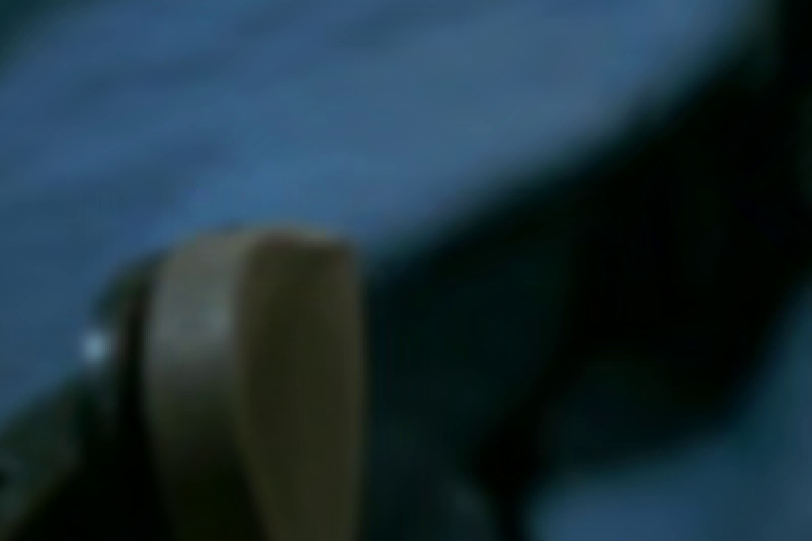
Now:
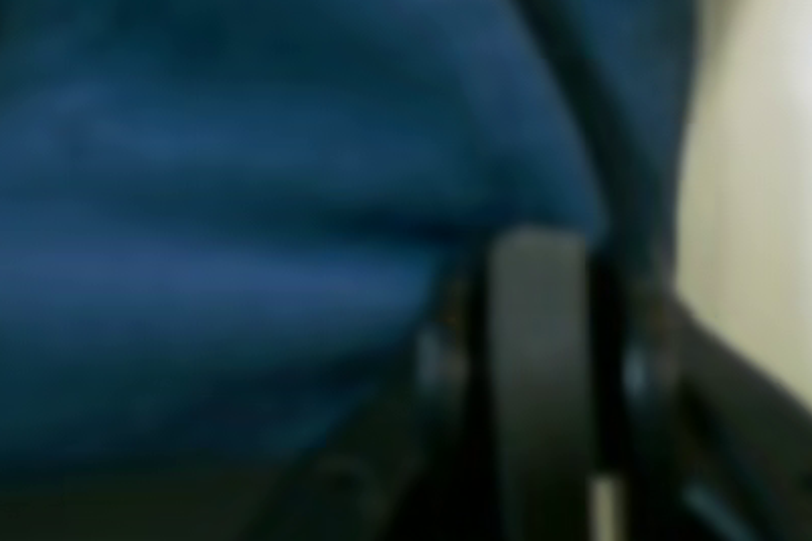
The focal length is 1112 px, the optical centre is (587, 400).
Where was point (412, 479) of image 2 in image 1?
on the gripper
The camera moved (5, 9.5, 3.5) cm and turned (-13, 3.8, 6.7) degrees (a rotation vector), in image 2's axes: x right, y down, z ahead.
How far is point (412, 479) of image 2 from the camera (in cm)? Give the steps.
Same point in image 1: it moves with the camera, so can't triangulate
Estimated depth ≈ 8.6 cm
